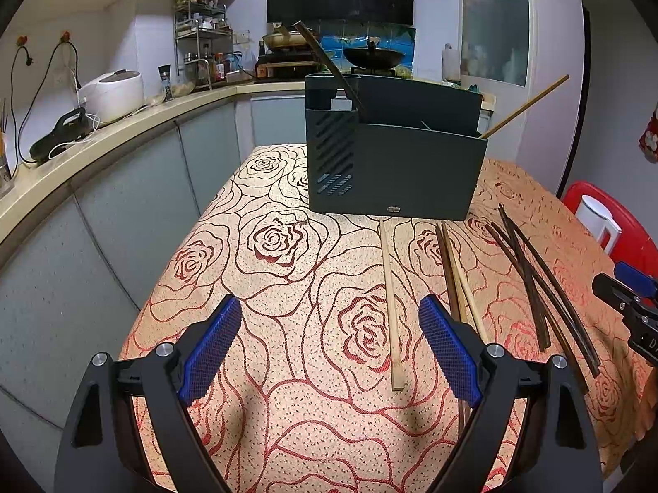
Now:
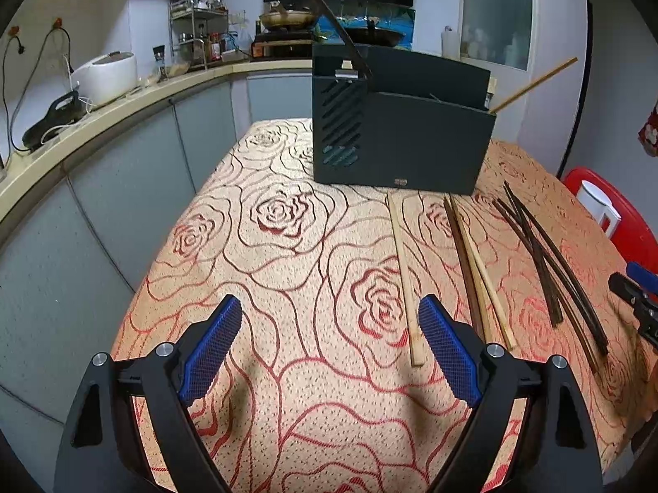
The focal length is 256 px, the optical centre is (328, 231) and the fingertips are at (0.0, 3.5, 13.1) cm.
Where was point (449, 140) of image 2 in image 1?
[440, 168]
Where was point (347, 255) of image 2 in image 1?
[336, 284]
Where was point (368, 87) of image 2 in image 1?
[360, 118]
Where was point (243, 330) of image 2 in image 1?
[237, 352]
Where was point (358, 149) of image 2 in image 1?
[351, 177]
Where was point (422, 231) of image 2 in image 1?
[412, 259]
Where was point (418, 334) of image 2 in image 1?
[399, 359]
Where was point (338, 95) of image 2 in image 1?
[331, 126]
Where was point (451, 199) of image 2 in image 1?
[443, 225]
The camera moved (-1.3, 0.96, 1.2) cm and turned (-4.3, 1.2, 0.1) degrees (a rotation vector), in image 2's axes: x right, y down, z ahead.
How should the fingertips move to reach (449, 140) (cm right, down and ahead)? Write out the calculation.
Match in image 1: (440, 168)
Lens distortion: too large to triangulate
Depth ≈ 24.7 cm
Right of the camera ≈ 13.4 cm
Down from the camera ≈ -10.0 cm
Offset = (right, down, depth) - fingertips = (13.4, -10.0, 24.7) - (0.0, 3.5, 13.1) = (13.4, -13.5, 11.6) cm
Would closing now pinch that exact spot? no
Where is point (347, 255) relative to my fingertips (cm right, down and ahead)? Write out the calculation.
Match in image 1: (336, 284)
Lens distortion: small
Without the rotation = (336, 284) rotated by (4.3, -1.2, -0.1) degrees = (331, 264)
Shift in x = 331 - 347 = -16 px
Pixels from centre = 331 - 328 = 3 px
Depth = (focal length * move right - pixels from centre * move ahead) / shift = (256 * (-1.3) - 3 * 1.2) / (-16) = (-332.8 - 3.6) / (-16) = -336.4 / (-16) = 21.0 cm
Right of the camera = (x - centre x) * depth / focal length = (347 - 328) * 21.0 / 256 = 1.6 cm
Down from the camera = (y - centre y) * depth / focal length = (255 - 231) * 21.0 / 256 = 2.0 cm
Offset = (right, down, depth) - fingertips = (1.6, 2.0, 21.0) - (0.0, 3.5, 13.1) = (1.6, -1.5, 7.9) cm
Would closing now pinch that exact spot? no
